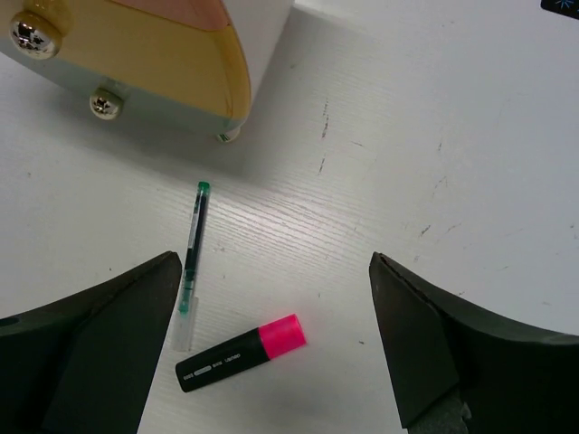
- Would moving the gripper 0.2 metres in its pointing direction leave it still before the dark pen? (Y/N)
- N
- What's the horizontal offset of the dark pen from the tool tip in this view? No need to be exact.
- left by 0.08 metres
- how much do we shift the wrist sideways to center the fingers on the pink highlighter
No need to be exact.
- left by 0.03 metres
